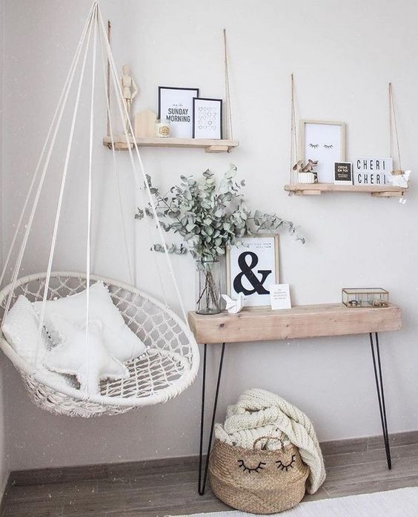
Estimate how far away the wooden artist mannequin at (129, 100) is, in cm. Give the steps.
Edge pixels: (122, 67), (130, 132)
Actual size ≈ 29.4 cm
Size in pixels = √((130 - 122)² + (132 - 67)²) = 65 px
Focal length ≈ 510 px
Distance from the camera = focal length × actual size / size in pixels = 510 × 29.4 / 65 = 230.7 cm
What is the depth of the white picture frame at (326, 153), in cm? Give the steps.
Edge pixels: (322, 121), (322, 183)
Actual size ≈ 31.2 cm
Size in pixels = 183 - 121 = 62 px
Distance from the camera = focal length × actual size / size in pixels = 510 × 31.2 / 62 = 256.6 cm
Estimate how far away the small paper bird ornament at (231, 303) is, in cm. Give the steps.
Edge pixels: (221, 296), (243, 296)
Actual size ≈ 10.3 cm
Size in pixels = 243 - 221 = 22 px
Distance from the camera = focal length × actual size / size in pixels = 510 × 10.3 / 22 = 238.8 cm
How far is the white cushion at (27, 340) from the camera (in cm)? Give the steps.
Edge pixels: (20, 295), (71, 388)
Actual size ≈ 37.7 cm
Size in pixels = √((71 - 20)² + (388 - 295)²) = 106 px
Distance from the camera = focal length × actual size / size in pixels = 510 × 37.7 / 106 = 181.4 cm
